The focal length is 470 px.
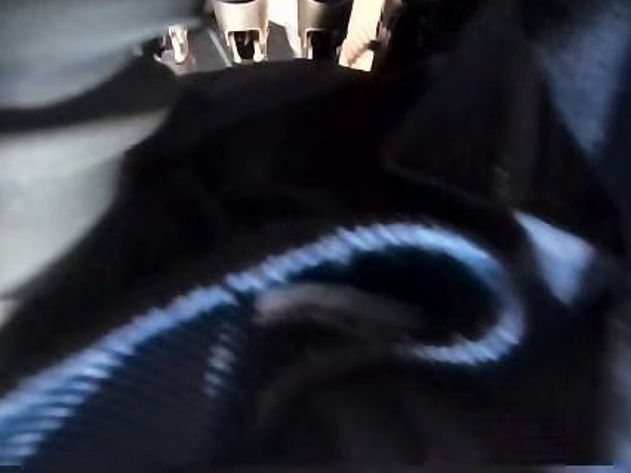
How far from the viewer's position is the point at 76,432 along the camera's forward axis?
64mm

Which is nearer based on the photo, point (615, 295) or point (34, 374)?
point (34, 374)

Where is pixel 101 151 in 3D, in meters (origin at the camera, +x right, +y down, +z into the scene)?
(-0.029, -0.011, 0.060)

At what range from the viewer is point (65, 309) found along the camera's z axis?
2.67 inches

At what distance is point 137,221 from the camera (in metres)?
0.075

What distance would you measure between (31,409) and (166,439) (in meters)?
0.019

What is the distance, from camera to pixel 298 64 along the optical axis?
0.097m

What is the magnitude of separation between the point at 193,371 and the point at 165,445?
0.44 inches

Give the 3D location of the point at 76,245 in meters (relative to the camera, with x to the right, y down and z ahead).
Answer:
(-0.036, 0.001, 0.067)

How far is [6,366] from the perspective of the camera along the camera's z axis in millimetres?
63

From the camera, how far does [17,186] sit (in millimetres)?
56

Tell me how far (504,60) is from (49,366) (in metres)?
0.096

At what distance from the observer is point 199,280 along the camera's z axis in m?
0.073

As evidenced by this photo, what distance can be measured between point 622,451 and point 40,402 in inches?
3.33

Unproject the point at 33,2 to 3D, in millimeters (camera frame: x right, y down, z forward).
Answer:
(-29, -24, 45)

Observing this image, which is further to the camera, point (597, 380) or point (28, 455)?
point (597, 380)

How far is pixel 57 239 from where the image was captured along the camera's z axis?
0.064m

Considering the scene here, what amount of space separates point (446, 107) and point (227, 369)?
0.062 m

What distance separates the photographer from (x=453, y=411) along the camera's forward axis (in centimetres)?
7.9

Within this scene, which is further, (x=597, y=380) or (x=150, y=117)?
(x=597, y=380)

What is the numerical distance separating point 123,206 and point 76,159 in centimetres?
1.5
